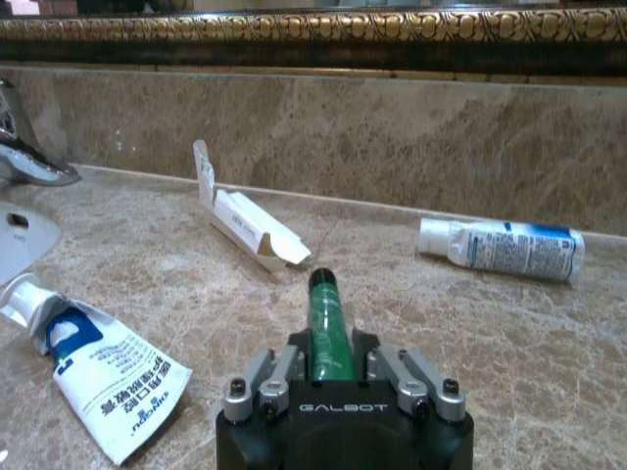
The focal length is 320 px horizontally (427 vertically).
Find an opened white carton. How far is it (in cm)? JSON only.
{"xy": [250, 219], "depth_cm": 30.5}
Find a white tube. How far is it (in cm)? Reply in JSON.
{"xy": [99, 373], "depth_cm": 19.5}
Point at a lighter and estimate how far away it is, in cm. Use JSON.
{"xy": [328, 323], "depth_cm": 20.7}
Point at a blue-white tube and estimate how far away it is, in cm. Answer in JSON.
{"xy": [505, 248], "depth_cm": 29.2}
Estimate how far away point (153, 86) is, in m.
0.48
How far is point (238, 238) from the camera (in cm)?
31.9
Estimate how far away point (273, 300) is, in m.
0.27
